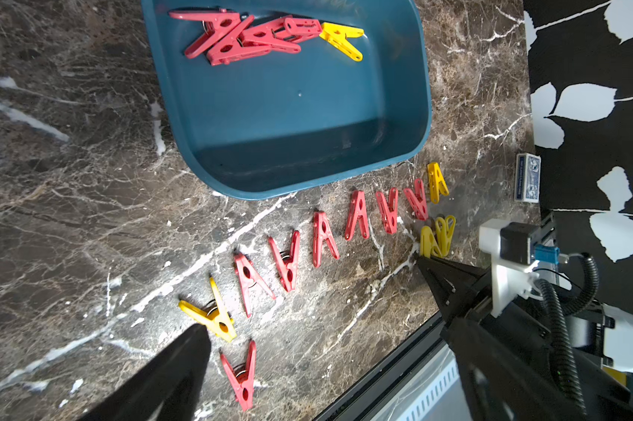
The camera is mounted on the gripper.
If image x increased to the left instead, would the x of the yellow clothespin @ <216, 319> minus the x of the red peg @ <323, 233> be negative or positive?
Positive
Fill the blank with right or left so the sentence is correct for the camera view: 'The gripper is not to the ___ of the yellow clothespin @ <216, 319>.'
Left
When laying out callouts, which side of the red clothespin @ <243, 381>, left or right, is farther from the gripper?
Left
